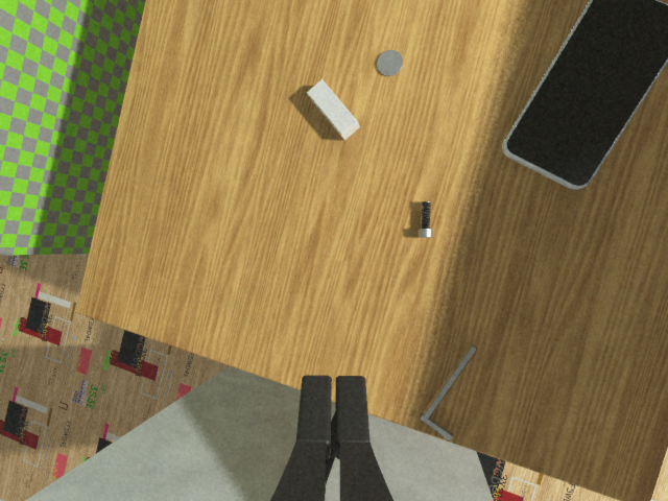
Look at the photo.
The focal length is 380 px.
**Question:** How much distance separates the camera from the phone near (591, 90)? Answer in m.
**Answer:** 0.289 metres

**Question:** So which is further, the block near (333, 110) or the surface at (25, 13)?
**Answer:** the surface at (25, 13)

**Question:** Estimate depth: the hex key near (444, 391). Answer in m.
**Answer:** 0.313 metres

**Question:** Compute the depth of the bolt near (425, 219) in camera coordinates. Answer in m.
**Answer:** 0.313 metres

